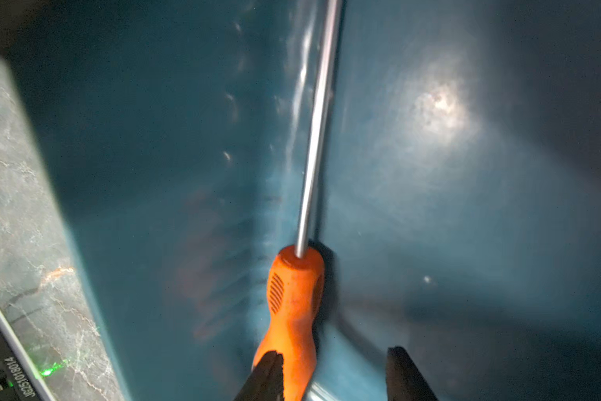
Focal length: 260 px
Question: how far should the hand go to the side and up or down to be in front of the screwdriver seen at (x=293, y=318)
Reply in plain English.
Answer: The offset is 0.6 inches left and 0.3 inches up.

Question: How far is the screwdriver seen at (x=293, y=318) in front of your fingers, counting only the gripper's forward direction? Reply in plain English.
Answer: 0.6 inches along the approach axis.

